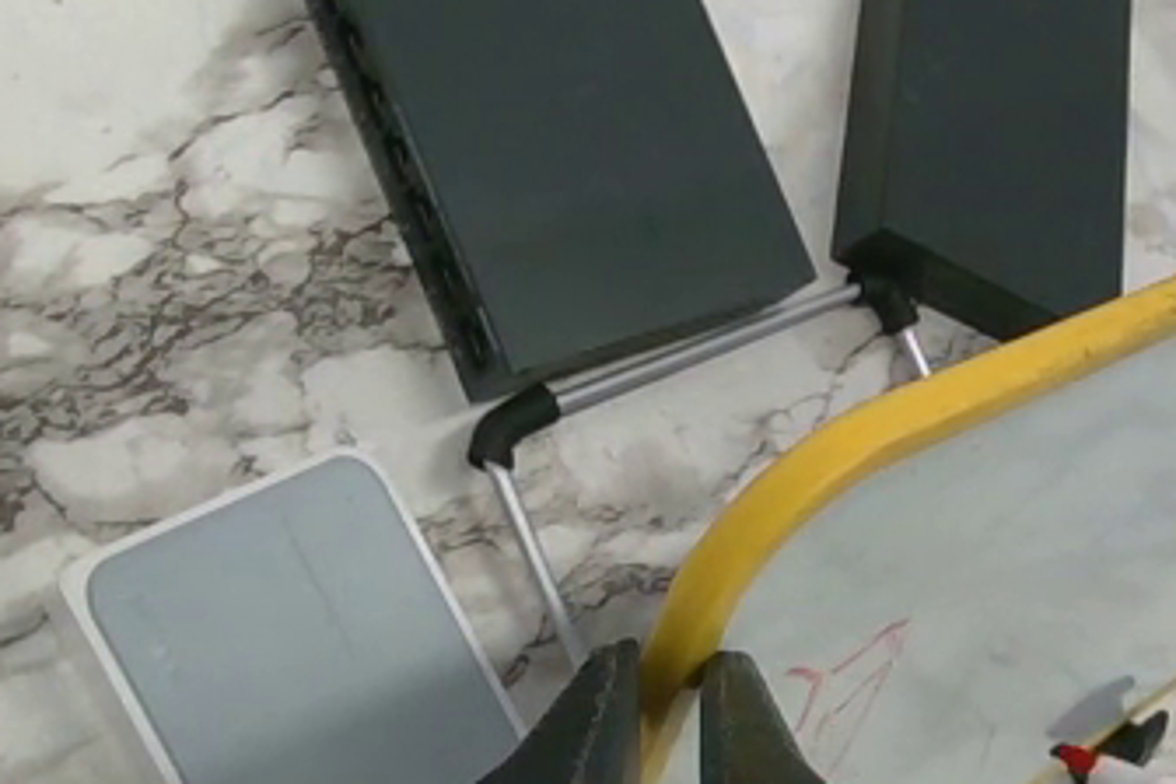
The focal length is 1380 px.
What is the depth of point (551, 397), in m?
0.34
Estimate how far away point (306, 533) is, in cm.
28.1
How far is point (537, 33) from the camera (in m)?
0.34
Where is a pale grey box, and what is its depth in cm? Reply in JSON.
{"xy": [288, 659], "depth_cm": 27.5}
